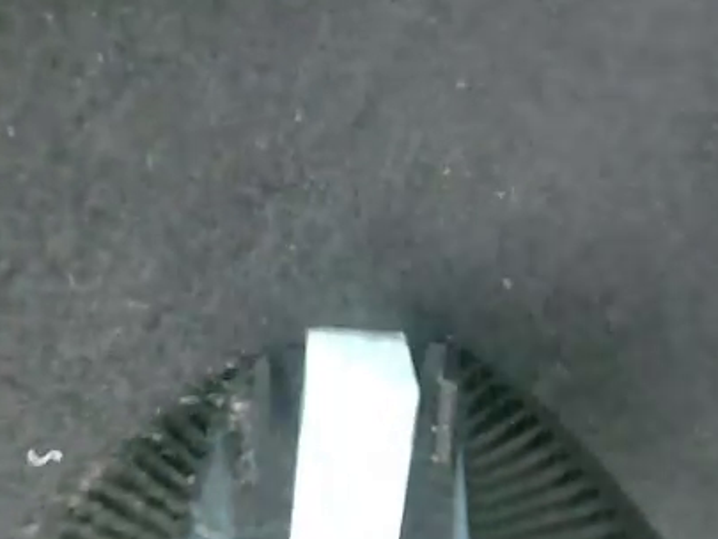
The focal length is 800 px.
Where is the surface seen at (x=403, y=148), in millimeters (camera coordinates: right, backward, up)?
(6, -112, 17)

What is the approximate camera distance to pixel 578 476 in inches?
3.93

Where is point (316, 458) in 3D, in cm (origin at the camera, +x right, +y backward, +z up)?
(-0.6, -11.6, -2.7)

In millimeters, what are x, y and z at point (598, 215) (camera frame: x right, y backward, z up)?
(35, -118, 8)

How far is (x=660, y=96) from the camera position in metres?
0.112

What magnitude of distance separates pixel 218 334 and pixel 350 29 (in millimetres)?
49

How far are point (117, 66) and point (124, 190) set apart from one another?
0.67 inches

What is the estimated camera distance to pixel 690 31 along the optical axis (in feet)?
0.357

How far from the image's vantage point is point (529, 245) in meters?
0.119

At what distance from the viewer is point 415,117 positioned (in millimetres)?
111

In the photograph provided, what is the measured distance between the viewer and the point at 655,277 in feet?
0.400

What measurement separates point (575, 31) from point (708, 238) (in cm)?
3.7

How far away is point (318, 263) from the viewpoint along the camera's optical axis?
0.387 feet

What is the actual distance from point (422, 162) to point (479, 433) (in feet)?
0.124

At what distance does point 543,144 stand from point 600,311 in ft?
0.092

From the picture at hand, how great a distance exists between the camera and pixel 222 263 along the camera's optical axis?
0.117 m

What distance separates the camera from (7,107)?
107 mm
